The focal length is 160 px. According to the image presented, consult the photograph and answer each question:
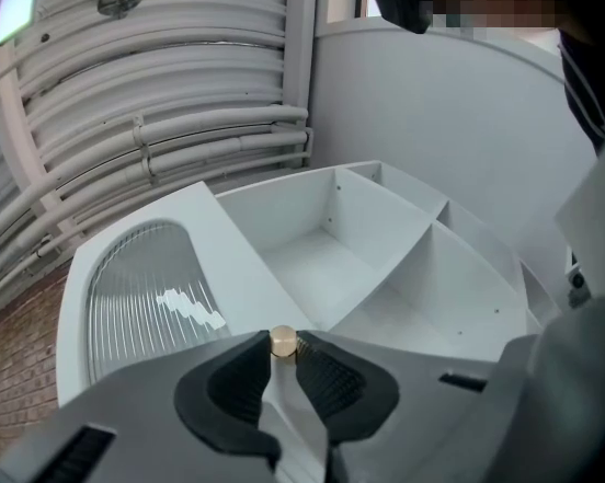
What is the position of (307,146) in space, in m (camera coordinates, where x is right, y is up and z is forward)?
(0.047, 0.697, 1.130)

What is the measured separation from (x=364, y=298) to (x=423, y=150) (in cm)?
99.5

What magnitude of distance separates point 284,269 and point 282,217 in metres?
0.16

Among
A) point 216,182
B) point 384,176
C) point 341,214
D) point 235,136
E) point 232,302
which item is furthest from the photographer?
point 235,136

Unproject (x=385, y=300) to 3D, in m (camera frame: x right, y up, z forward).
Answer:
(0.247, -0.170, 0.450)

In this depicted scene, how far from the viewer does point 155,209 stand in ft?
0.69

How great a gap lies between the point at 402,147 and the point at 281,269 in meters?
0.96

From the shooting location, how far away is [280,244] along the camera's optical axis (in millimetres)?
546

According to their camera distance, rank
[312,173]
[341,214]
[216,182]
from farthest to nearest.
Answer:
[216,182] → [341,214] → [312,173]

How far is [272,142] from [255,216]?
746 millimetres

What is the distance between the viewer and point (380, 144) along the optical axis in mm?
913

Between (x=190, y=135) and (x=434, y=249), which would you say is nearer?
(x=434, y=249)

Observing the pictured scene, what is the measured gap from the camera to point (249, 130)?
114.2 centimetres

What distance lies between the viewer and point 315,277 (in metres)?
0.48

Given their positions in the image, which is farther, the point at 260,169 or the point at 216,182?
the point at 260,169

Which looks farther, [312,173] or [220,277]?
[312,173]

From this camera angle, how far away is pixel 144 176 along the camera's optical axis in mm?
554

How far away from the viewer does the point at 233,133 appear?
1.07 metres

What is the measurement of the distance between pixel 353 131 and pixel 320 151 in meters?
0.33

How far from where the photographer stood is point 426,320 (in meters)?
0.41

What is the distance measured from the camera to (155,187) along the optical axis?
2.141 ft

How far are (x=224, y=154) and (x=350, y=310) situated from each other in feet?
3.11

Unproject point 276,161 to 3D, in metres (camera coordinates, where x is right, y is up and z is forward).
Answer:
(-0.165, 0.547, 1.062)
